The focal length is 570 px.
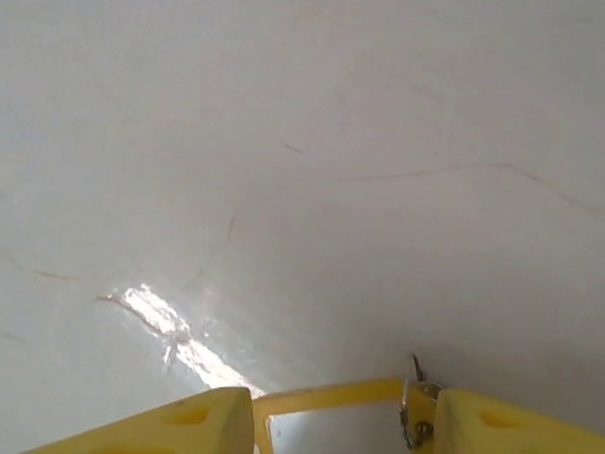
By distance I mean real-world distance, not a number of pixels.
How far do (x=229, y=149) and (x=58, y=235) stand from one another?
51 mm

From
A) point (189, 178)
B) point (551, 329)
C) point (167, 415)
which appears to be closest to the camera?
point (167, 415)

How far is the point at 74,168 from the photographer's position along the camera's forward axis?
0.499ft

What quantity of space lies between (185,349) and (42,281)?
1.76 inches

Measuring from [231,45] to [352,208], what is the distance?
0.052 metres

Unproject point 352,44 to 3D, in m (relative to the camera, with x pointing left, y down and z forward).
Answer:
(-0.012, -0.043, 0.132)

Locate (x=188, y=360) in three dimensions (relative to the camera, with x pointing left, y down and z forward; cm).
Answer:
(2.6, 3.1, 13.5)

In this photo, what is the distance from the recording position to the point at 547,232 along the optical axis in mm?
113

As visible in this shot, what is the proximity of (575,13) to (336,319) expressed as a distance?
0.083 metres

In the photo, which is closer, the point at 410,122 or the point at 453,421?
the point at 453,421

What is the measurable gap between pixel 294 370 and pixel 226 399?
0.134 feet

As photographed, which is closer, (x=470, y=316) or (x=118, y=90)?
(x=470, y=316)

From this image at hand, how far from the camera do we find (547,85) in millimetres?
117

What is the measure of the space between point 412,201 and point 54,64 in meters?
0.106

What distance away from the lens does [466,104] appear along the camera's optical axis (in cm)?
12.2

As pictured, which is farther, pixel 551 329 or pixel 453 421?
pixel 551 329

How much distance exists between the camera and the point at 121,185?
147mm

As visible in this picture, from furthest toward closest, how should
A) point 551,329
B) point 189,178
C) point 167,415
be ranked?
point 189,178 → point 551,329 → point 167,415

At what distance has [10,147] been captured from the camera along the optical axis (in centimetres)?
16.0

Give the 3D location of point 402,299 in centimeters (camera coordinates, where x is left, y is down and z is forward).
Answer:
(-2.1, 1.5, 12.1)

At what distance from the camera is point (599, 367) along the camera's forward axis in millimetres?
107

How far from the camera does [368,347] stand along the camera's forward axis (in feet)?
0.399

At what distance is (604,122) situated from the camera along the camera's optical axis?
112 mm
